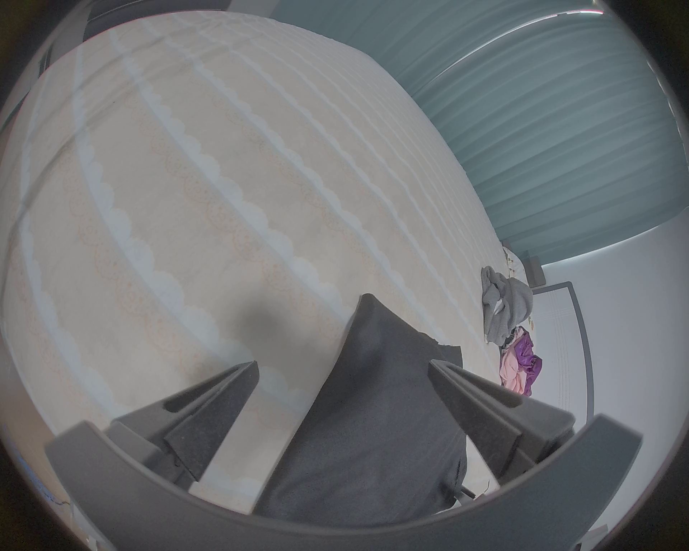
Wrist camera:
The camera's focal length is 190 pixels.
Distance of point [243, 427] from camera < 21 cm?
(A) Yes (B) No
A
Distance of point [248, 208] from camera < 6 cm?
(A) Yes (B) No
B
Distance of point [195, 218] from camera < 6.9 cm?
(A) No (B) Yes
A
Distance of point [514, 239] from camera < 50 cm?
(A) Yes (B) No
B
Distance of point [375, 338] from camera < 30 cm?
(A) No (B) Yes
B
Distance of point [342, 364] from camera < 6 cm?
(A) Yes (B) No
B
